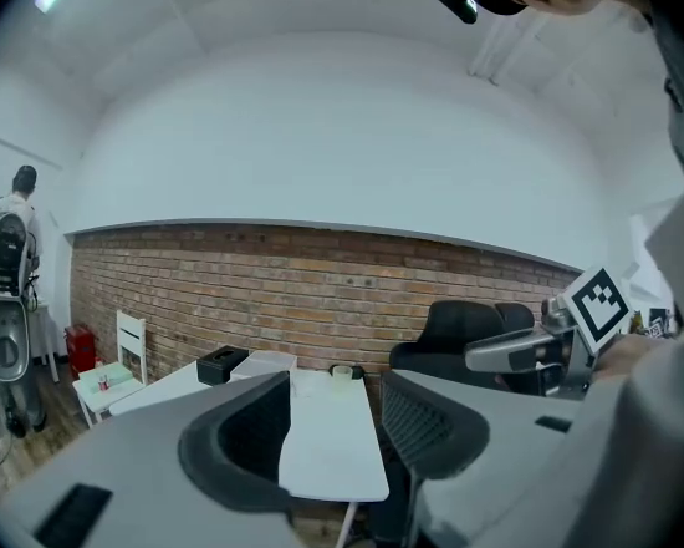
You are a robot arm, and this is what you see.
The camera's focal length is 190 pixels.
camera depth of the surface at (173, 285) - 84.1 cm.
depth at the surface at (377, 262) - 86.6 cm.
depth to the surface at (435, 197) - 73.6 cm.
distance between the surface at (173, 285) and the surface at (249, 178) - 74.3 cm.
camera depth of the surface at (275, 333) - 83.7 cm.
distance from the surface at (275, 333) to the surface at (377, 262) - 59.2 cm.
